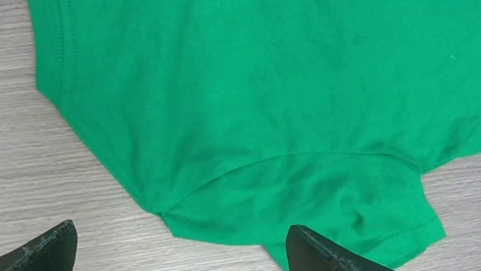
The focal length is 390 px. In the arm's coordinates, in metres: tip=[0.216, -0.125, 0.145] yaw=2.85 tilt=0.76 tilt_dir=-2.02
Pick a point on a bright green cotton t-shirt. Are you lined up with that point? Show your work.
Bright green cotton t-shirt: at (263, 91)
Where the gripper would land if lowered vertically: (161, 188)
Gap right in the picture ≈ 0.074 m
Gap up in the picture ≈ 0.067 m
Picture right, in the arm's axes = (cos(yaw), sin(yaw)) = (cos(2.85), sin(2.85)) = (-0.958, 0.287)
Picture up, in the arm's axes = (-sin(yaw), cos(yaw)) = (-0.287, -0.958)
Move = gap right × picture right + gap up × picture up = 0.074 × (-0.958, 0.287) + 0.067 × (-0.287, -0.958) = (-0.090, -0.043) m
Goal = tip + move = (0.216, -0.125) + (-0.090, -0.043) = (0.126, -0.168) m
Length of the move = √((-0.090)² + (-0.043)²) = 0.100 m
Lined up (within 0.02 m)? 0.100 ≥ 0.02, so no
